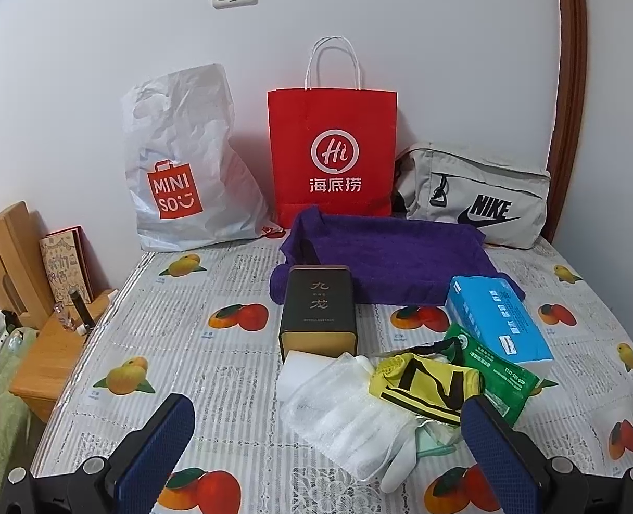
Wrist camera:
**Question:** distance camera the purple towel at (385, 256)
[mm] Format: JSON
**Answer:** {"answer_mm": 539}

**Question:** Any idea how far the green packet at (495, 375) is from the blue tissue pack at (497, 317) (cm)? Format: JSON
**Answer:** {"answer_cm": 8.4}

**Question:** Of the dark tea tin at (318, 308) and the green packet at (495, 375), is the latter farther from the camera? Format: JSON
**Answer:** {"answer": false}

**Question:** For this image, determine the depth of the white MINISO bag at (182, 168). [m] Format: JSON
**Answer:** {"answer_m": 0.464}

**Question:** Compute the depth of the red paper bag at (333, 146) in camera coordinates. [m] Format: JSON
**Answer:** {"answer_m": 0.555}

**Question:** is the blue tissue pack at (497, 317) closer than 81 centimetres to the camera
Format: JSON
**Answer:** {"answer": true}

